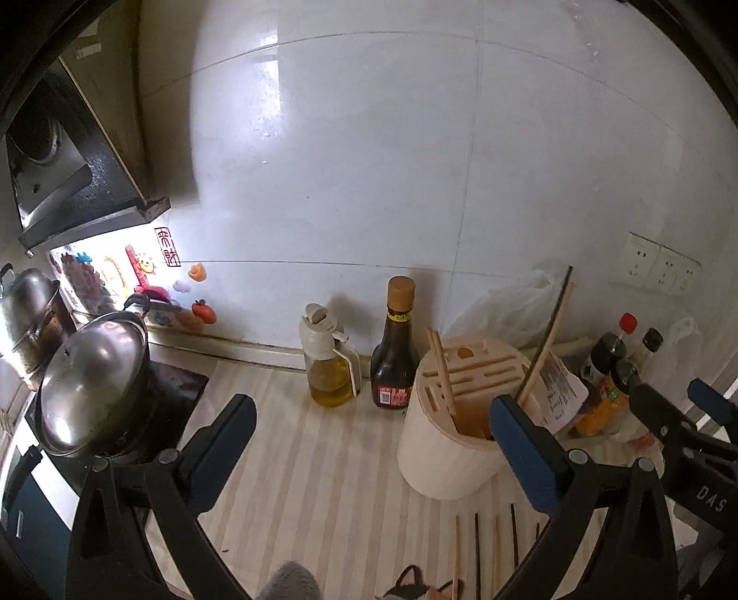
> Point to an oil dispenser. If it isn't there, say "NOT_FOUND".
(330,364)
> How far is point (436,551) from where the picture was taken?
About 27.0 cm
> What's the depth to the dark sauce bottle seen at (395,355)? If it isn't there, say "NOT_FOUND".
About 37.3 cm
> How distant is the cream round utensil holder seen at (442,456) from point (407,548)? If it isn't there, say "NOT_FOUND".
About 17.4 cm
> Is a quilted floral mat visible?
No
